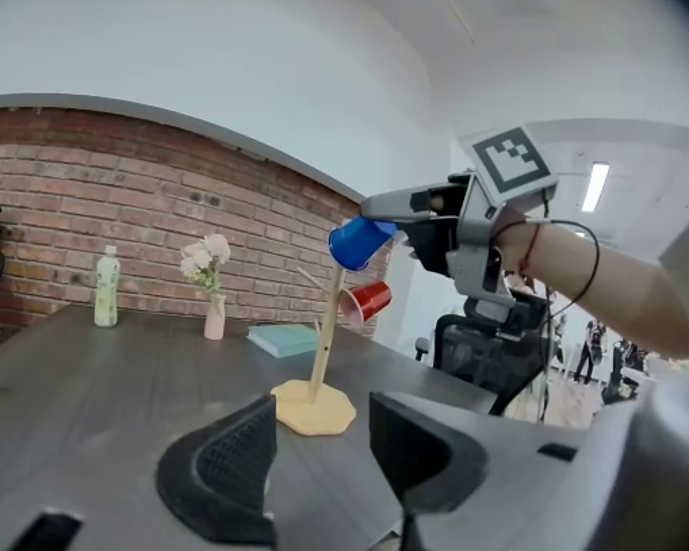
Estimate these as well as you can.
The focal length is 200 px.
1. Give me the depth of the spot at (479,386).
About 771 mm.
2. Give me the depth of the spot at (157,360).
About 304 mm.
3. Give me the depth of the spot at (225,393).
About 296 mm.
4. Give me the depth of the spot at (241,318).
About 771 mm.
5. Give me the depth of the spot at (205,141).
About 603 mm.
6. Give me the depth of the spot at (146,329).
About 408 mm.
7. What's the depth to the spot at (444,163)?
About 1151 mm.
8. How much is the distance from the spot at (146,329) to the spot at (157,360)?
About 195 mm.
